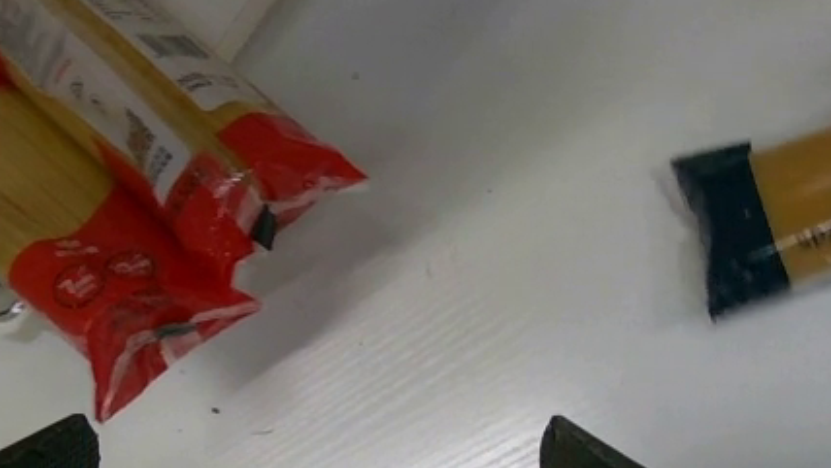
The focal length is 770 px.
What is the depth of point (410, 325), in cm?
37.6
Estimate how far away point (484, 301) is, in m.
0.37
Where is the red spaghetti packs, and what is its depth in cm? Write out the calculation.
Location: (82, 111)
Edge pixels: (75, 137), (174, 17)
Span in pixels = sqrt((174 - 75)^2 + (137 - 17)^2) = 156 px
Actual span ≈ 7.1 cm
Distance from the camera = focal length * actual span / span in pixels = 770 * 7.1 / 156 = 35.0 cm
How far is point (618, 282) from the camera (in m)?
0.35
